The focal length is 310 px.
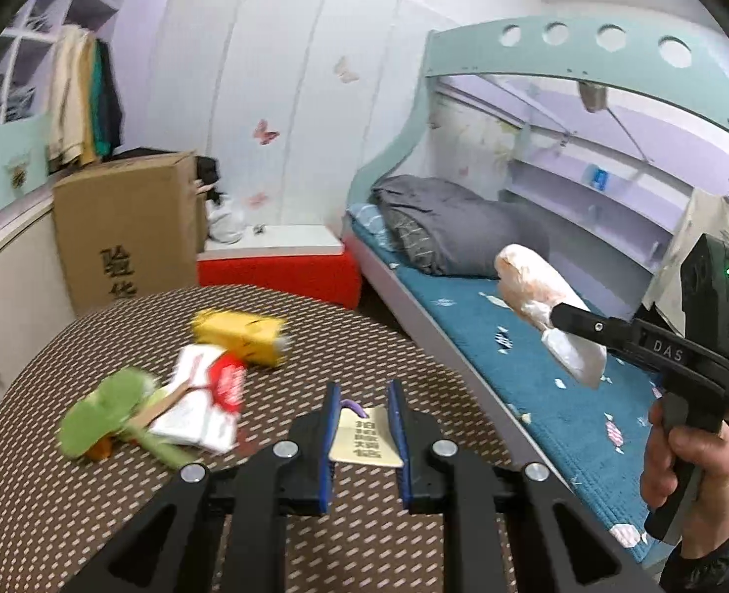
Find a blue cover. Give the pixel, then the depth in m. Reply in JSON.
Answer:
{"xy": [532, 379], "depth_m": 0.784}

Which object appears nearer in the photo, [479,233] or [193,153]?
[193,153]

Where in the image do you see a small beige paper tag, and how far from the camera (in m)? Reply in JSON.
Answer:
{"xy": [365, 441], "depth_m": 0.085}

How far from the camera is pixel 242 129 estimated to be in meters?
1.233

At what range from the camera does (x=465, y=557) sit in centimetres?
3.7

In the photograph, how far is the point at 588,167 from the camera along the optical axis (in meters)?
1.321

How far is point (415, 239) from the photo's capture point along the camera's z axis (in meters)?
1.215

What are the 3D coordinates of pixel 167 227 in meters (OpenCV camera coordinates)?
(-0.561, -0.205, 0.723)

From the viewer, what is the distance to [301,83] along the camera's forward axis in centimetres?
120.9

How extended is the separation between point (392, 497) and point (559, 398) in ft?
2.532

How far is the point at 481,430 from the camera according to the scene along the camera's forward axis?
27.0 cm

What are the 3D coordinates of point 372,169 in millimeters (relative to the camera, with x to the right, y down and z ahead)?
(43, -702, 1583)

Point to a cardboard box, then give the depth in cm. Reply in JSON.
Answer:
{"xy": [122, 236], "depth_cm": 66.1}

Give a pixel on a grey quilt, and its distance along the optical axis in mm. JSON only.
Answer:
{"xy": [438, 231], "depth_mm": 1206}

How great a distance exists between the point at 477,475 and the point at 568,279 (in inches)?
78.91

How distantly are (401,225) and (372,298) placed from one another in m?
0.583

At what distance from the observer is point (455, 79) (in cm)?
138.5

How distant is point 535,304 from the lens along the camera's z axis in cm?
19.7

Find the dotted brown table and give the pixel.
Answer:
(87, 528)

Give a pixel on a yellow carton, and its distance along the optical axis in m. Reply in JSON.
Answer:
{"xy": [238, 337], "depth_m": 0.266}

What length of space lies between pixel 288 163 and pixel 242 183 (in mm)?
255

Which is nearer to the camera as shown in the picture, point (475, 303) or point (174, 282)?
point (174, 282)
